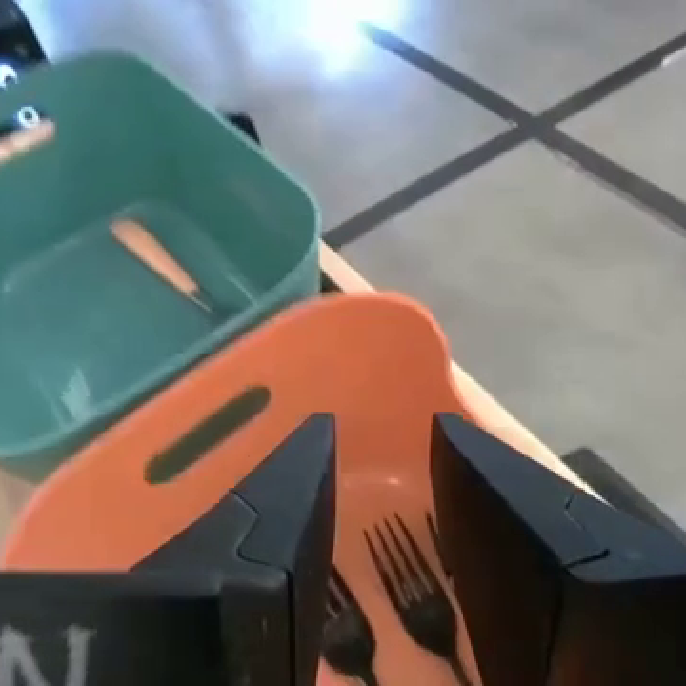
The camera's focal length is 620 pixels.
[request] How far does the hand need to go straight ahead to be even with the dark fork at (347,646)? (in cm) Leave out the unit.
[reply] 11.3
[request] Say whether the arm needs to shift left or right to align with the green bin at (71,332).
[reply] left
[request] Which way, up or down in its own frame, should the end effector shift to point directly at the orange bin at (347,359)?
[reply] down
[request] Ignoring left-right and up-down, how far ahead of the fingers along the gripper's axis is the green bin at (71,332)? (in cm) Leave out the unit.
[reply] 29.6
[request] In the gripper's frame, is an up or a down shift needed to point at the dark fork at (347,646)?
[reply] down
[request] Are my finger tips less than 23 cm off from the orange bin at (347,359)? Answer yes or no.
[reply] yes
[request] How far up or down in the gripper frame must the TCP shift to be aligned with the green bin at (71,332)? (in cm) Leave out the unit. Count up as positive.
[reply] -8.7
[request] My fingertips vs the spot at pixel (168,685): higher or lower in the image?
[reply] higher
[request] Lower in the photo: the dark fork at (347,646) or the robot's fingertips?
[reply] the dark fork at (347,646)
